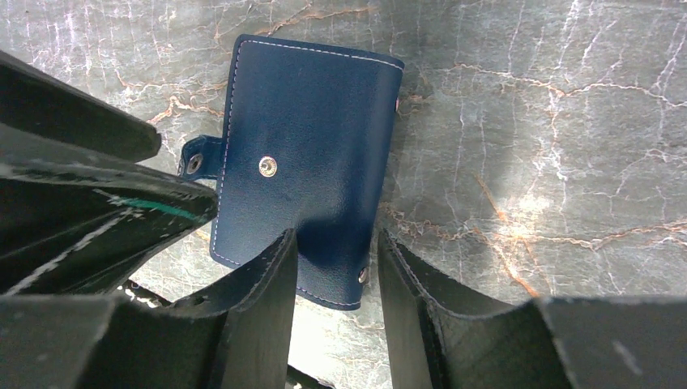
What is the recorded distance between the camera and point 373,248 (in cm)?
15.7

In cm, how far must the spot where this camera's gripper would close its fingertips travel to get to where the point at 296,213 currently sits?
2.0

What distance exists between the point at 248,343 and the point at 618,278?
134 millimetres

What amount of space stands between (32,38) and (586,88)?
0.31m

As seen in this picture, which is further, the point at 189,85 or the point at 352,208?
the point at 189,85

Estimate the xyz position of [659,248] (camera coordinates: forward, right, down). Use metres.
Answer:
(0.122, 0.112, 0.019)

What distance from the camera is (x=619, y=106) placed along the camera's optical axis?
0.12 metres

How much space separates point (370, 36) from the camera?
150 mm

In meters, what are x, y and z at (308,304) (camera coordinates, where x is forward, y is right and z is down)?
(0.172, -0.016, 0.053)

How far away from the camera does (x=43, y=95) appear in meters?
0.11

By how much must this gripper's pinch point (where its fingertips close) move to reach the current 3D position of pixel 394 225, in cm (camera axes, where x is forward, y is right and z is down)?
(0.4, 2.5, -0.4)

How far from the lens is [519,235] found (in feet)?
0.45

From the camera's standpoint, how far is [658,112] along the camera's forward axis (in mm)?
119

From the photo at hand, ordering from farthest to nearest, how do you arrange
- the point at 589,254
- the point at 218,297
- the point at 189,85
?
the point at 189,85 → the point at 589,254 → the point at 218,297

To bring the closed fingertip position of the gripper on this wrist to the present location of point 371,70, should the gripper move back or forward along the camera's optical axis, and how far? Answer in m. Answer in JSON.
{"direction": "back", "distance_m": 0.018}

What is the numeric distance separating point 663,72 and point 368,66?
0.10 meters

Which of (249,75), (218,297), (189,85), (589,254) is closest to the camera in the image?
(218,297)

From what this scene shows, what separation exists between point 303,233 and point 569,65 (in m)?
0.12

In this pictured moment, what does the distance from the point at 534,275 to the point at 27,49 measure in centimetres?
31.9

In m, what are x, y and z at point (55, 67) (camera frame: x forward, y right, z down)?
(0.218, -0.179, -0.080)

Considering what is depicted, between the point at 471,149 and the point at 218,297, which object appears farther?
the point at 471,149

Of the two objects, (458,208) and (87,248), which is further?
(458,208)

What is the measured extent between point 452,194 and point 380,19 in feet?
0.26

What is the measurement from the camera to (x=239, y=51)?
150 mm

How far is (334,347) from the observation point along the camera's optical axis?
0.17 m

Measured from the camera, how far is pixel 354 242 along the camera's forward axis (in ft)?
0.47

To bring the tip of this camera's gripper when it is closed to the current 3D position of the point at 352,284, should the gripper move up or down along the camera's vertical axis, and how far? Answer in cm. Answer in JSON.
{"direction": "down", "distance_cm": 2.0}
